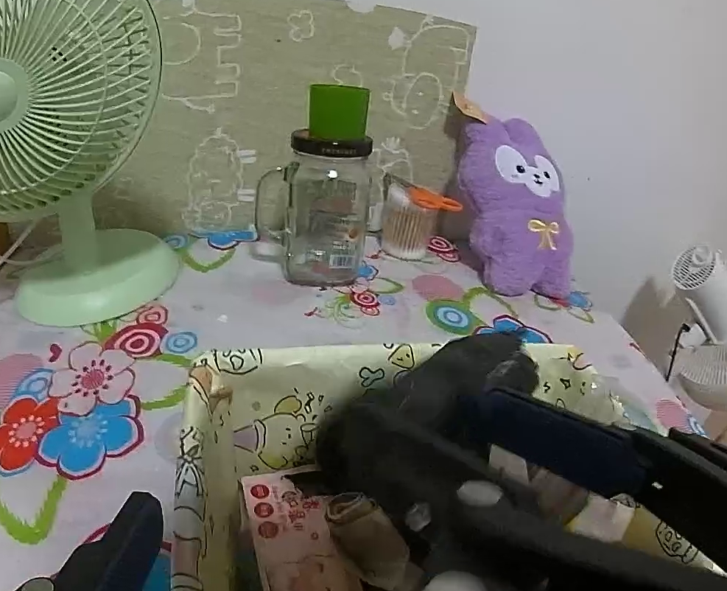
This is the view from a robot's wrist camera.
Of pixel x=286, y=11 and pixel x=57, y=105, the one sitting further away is pixel x=286, y=11.
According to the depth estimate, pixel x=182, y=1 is 38.2 centimetres from the camera.
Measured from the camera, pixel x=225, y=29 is 41.4 centimetres away.
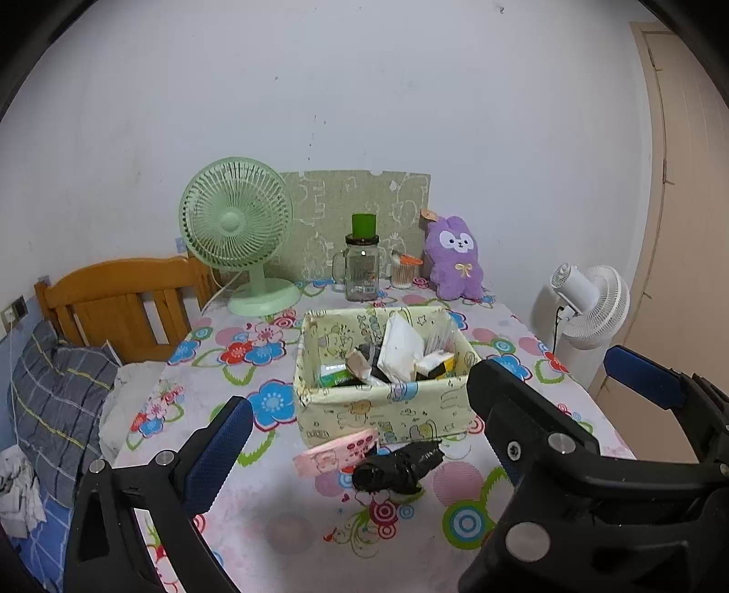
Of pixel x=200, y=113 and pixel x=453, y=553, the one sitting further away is pixel x=200, y=113.
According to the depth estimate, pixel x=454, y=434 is 31.4 centimetres from the camera.
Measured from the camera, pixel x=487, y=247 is 75.4 centimetres away.
